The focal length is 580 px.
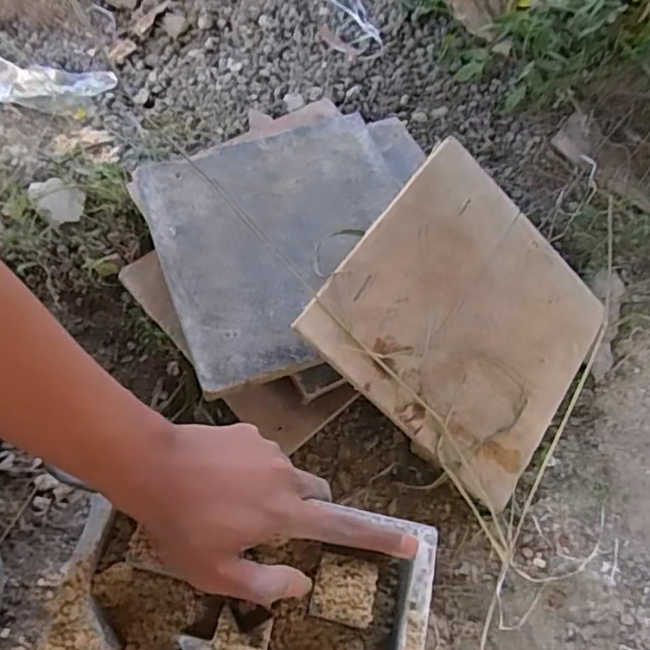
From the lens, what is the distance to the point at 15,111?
2.242 ft

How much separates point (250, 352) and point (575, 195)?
0.425m

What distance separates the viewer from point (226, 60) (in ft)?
2.383

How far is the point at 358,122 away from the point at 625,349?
371mm

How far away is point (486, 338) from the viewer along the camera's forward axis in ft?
1.737

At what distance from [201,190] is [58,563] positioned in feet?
1.177

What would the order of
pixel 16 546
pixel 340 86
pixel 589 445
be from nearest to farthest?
pixel 16 546 < pixel 589 445 < pixel 340 86

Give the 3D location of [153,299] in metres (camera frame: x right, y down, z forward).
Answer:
(-0.170, -0.025, 0.572)

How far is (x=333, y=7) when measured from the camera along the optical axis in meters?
0.763

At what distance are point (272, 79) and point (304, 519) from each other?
1.813 ft

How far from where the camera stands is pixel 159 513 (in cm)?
34.7

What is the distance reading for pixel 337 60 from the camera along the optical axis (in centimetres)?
72.8

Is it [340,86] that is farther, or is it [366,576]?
[340,86]

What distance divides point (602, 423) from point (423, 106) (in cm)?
42.7

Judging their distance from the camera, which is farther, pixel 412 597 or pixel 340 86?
pixel 340 86

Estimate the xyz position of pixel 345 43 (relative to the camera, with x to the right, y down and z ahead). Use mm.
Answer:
(26, -360, 741)

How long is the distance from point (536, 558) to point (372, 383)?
216 mm

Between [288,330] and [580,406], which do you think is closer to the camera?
[288,330]

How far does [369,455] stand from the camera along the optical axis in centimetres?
54.0

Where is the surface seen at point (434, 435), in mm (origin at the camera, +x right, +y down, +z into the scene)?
(95, 95, 500)

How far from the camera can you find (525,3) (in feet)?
2.508

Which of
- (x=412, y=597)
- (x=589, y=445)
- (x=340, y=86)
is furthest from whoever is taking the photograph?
(x=340, y=86)

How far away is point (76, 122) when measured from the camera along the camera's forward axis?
0.689m
